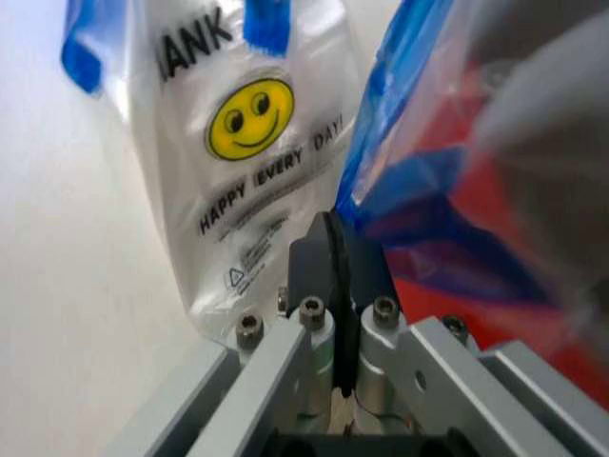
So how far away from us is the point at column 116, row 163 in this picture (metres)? Close to 0.318m.
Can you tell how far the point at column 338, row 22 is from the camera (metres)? Estimated at 0.385m.
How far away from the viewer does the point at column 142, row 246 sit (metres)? Depth: 0.344m.
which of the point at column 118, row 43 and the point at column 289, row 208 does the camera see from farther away I think the point at column 289, row 208.
